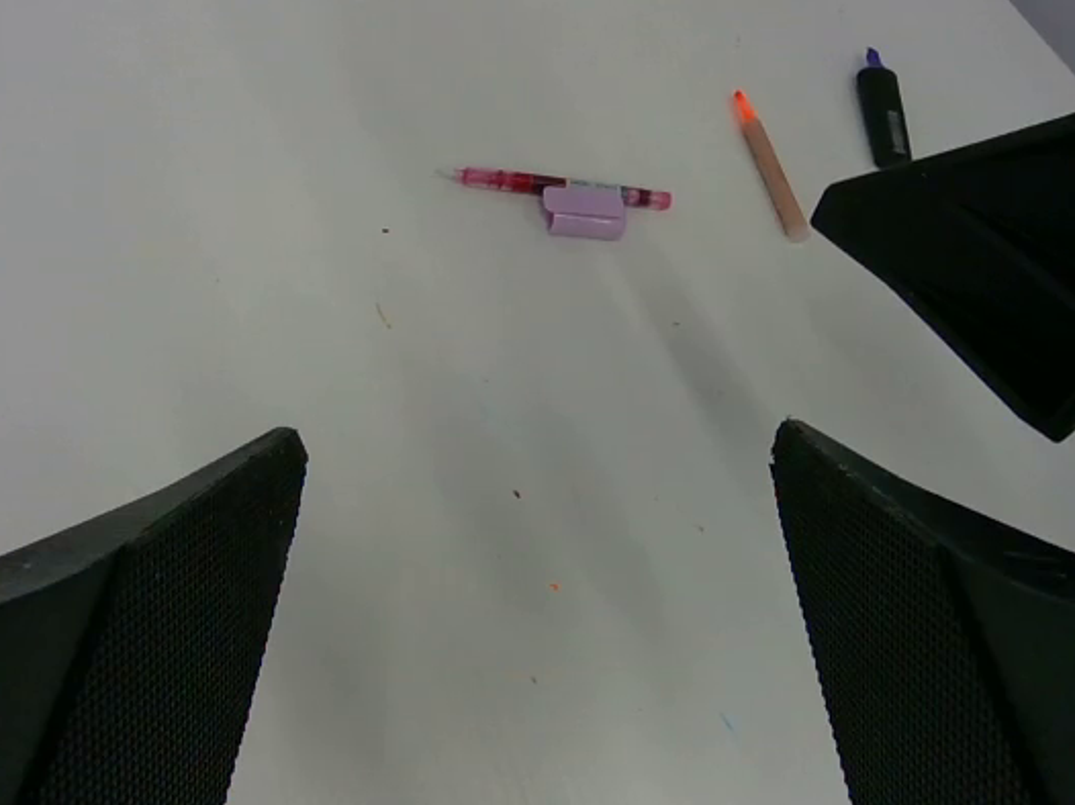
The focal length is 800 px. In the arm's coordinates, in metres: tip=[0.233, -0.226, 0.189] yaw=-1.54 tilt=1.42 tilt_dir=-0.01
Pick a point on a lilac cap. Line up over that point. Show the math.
Lilac cap: pixel (581, 211)
Going straight down, the gripper lands at: (404, 627)
Gap right in the picture ≈ 0.067 m
Gap up in the picture ≈ 0.195 m
Picture right, in the arm's axes = (cos(yaw), sin(yaw)) = (cos(-1.54), sin(-1.54)) = (0.031, -1.000)
Picture up, in the arm's axes = (-sin(yaw), cos(yaw)) = (1.000, 0.031)
Move = gap right · picture right + gap up · picture up = 0.067 · (0.031, -1.000) + 0.195 · (1.000, 0.031) = (0.197, -0.061) m
Goal = tip + move = (0.233, -0.226) + (0.197, -0.061) = (0.430, -0.287) m
Distance to move = √(0.197² + (-0.061)²) = 0.206 m
Lined up to begin with (within 0.02 m)? 0.206 ≥ 0.02, so no
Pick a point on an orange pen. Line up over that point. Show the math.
Orange pen: pixel (785, 197)
Going straight down, the gripper lands at: (404, 627)
Gap right in the picture ≈ 0.191 m
Gap up in the picture ≈ 0.239 m
Picture right, in the arm's axes = (cos(yaw), sin(yaw)) = (cos(-1.54), sin(-1.54)) = (0.031, -1.000)
Picture up, in the arm's axes = (-sin(yaw), cos(yaw)) = (1.000, 0.031)
Move = gap right · picture right + gap up · picture up = 0.191 · (0.031, -1.000) + 0.239 · (1.000, 0.031) = (0.245, -0.184) m
Goal = tip + move = (0.233, -0.226) + (0.245, -0.184) = (0.478, -0.410) m
Distance to move = √(0.245² + (-0.184)²) = 0.306 m
Lined up to begin with (within 0.02 m)? 0.306 ≥ 0.02, so no
